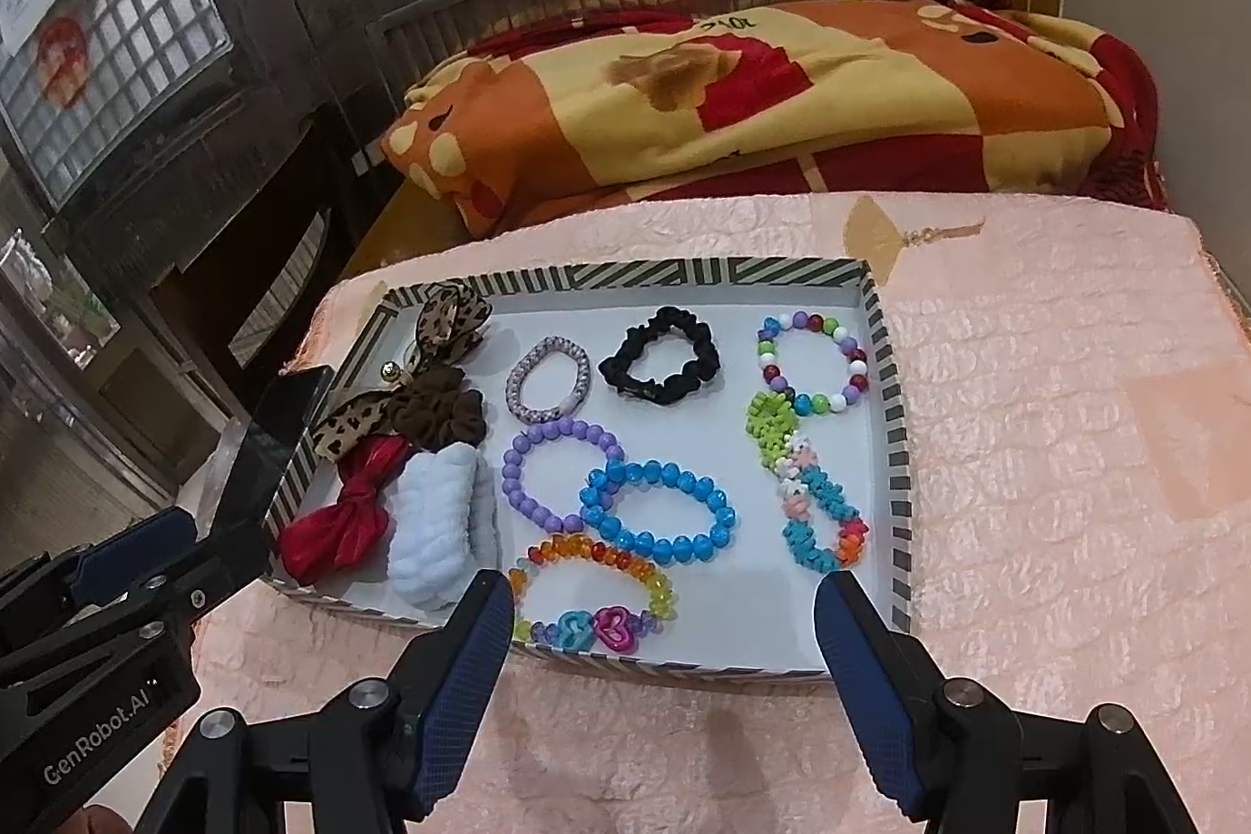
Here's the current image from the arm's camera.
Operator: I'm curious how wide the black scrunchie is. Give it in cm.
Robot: 6.3 centimeters
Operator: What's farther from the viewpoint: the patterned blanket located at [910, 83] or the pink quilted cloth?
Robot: the patterned blanket
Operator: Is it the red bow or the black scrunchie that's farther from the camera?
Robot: the black scrunchie
